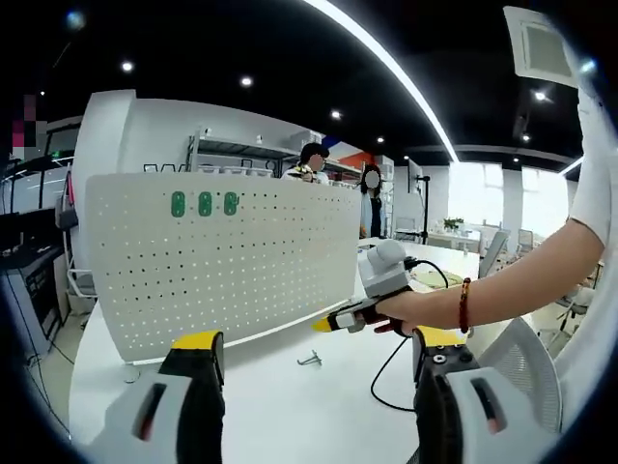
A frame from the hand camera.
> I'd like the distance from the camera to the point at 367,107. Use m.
3.180
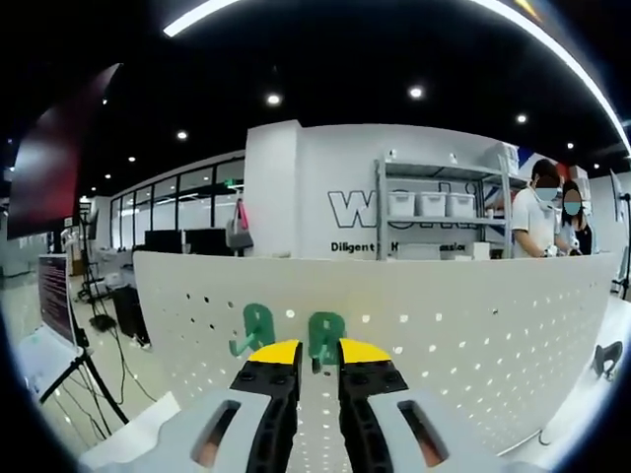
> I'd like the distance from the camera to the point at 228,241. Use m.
2.322
